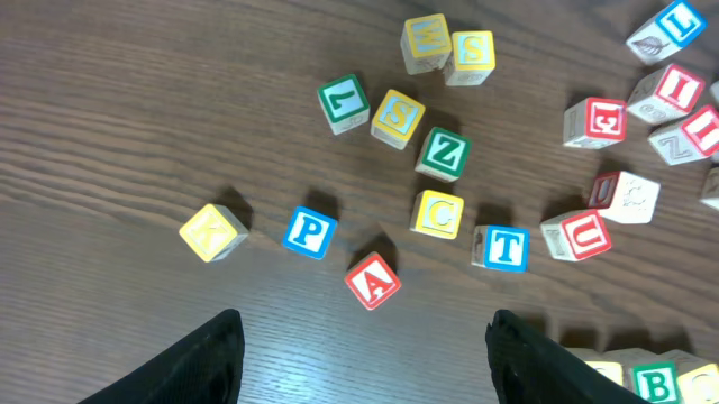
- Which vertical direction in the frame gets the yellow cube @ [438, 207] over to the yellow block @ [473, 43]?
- Up.
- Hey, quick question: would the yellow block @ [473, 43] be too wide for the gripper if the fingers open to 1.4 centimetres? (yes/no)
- Yes.
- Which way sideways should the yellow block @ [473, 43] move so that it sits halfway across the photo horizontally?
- Left.
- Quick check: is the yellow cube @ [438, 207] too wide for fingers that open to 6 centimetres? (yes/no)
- No.
